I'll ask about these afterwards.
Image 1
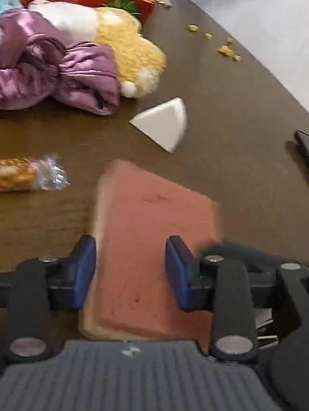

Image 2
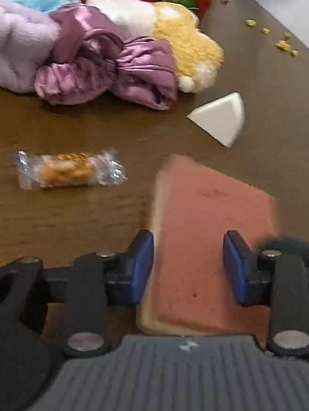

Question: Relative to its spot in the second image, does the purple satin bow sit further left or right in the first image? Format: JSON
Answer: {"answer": "left"}

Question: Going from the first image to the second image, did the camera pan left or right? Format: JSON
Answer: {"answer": "left"}

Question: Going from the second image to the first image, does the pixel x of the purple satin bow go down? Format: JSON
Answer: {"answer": "yes"}

